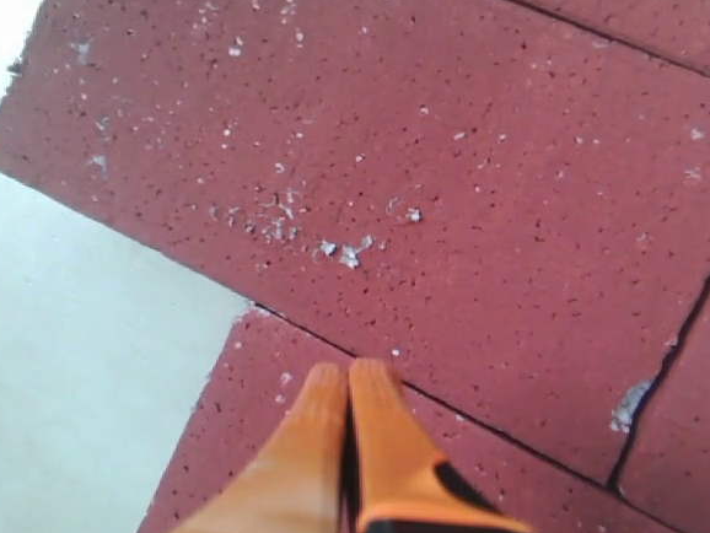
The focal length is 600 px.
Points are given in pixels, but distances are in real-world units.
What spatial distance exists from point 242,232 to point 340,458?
5.06 inches

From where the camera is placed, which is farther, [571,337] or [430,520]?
[571,337]

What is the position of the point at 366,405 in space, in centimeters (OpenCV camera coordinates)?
(0.2, 2.2, 9.7)

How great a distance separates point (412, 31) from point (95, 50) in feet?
0.38

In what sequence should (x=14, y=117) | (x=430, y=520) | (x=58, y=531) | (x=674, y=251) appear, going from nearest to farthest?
1. (x=430, y=520)
2. (x=674, y=251)
3. (x=14, y=117)
4. (x=58, y=531)

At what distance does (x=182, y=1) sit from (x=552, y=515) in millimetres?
205

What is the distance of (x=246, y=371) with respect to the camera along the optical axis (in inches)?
7.96

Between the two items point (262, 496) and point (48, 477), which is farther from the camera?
point (48, 477)

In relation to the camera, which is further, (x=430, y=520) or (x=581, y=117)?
(x=581, y=117)

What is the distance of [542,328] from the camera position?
183 millimetres

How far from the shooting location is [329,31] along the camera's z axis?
0.20 metres

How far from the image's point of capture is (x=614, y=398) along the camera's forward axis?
179 millimetres

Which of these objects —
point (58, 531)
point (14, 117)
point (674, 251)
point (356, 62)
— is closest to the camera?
point (674, 251)

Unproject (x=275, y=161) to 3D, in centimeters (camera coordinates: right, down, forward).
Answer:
(-2.7, -3.5, 20.2)

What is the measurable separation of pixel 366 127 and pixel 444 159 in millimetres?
27

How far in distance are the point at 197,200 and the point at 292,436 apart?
13.7 cm

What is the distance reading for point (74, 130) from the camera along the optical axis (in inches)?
8.61

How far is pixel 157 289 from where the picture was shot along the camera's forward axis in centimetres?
26.4

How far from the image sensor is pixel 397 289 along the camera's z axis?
0.19m

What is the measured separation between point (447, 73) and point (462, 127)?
0.71 inches

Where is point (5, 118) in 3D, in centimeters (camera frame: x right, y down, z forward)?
(-13.0, -5.5, 22.5)

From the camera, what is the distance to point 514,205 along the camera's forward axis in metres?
0.18

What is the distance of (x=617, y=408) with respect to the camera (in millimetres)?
179
